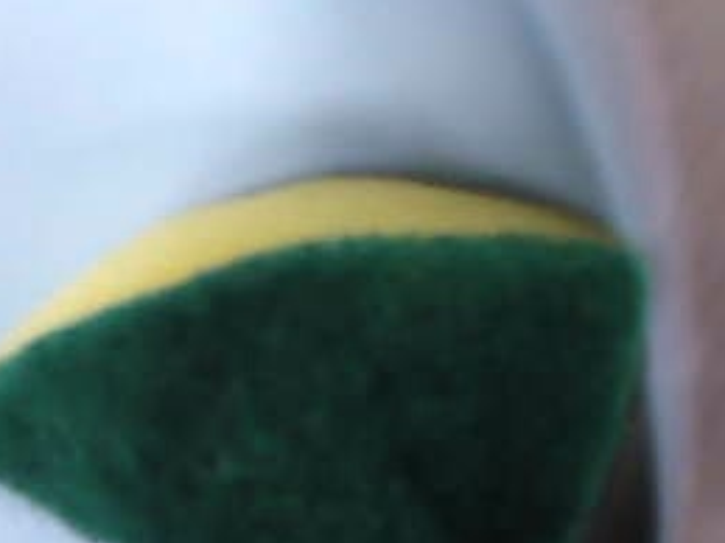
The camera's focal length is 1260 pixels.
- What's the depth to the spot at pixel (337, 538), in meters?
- around 0.097 meters
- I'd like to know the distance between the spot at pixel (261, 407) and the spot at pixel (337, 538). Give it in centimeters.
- around 1.2 centimeters
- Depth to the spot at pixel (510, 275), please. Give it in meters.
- around 0.108 meters
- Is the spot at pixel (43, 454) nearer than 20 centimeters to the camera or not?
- yes
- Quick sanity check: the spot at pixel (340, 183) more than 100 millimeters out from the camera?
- yes
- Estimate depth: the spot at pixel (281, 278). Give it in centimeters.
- around 10.3 centimeters
